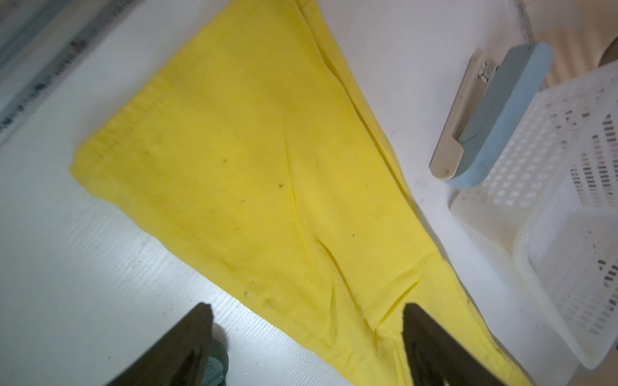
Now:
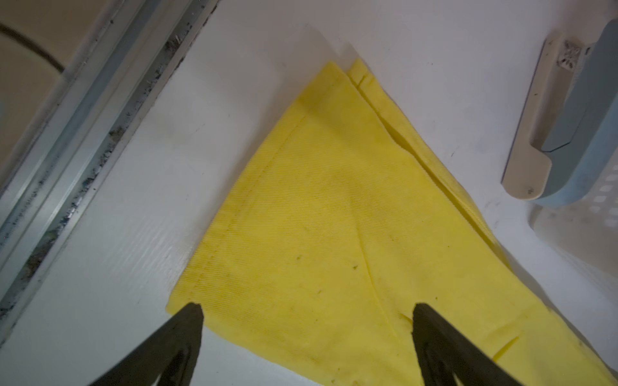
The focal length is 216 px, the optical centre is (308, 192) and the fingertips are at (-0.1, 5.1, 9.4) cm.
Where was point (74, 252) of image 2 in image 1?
out of view
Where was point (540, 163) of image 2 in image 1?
[456, 151]
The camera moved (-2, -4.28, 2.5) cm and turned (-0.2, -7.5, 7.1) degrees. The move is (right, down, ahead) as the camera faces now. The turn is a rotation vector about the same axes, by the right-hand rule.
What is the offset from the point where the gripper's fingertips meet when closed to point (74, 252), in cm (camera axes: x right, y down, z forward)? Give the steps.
Same point in image 1: out of view, so can't triangulate
Depth ≈ 14.8 cm
Right of the camera ≈ -16.1 cm
Down from the camera ≈ 3.9 cm
Offset = (right, down, depth) − fingertips = (-16.1, 3.9, 14.8) − (-0.1, 5.1, 9.4) = (-16.0, -1.2, 5.4) cm
Between the fingers? no
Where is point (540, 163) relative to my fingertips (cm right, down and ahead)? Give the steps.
Same point in image 1: (456, 151)
Lens distortion: small
With the camera's turn undone = (456, 151) rotated by (0.2, 7.5, -7.1) degrees = (495, 124)
Disparity in x = 495 − 540 = -45 px
Pixels from centre = 495 − 308 = 187 px
Depth = (focal length × move right − pixels from centre × move ahead) ÷ disparity = (216 × (-2) − 187 × 2.5) ÷ (-45) = (-432 − 467.5) ÷ (-45) = -899.5 ÷ (-45) = 20.0 cm
Right of the camera ≈ 21.6 cm
Down from the camera ≈ -2.5 cm
Offset = (right, down, depth) − fingertips = (21.6, -2.5, 20.0) − (-0.1, 5.1, 9.4) = (21.7, -7.6, 10.6) cm
Between the fingers? no
